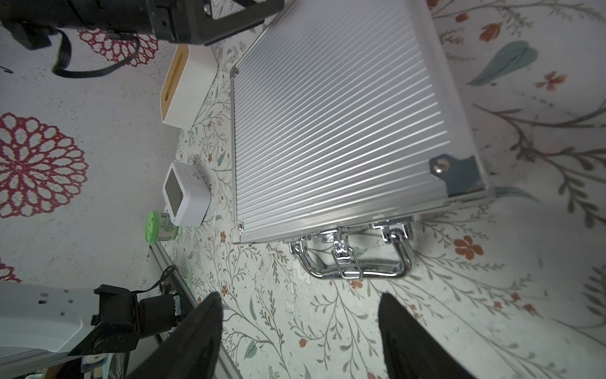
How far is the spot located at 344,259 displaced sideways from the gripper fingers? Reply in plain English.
The lateral shift required before the jaws line up with the spot located at 344,259 is 3.6 cm to the right.
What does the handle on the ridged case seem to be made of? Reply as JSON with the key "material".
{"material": "metal"}
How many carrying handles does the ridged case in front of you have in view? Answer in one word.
One
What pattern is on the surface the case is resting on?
It has a pattern of leafy vines and small orange-red flowers on a pale background.
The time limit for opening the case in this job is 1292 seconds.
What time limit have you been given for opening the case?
The time limit for opening the case is 1292 seconds.
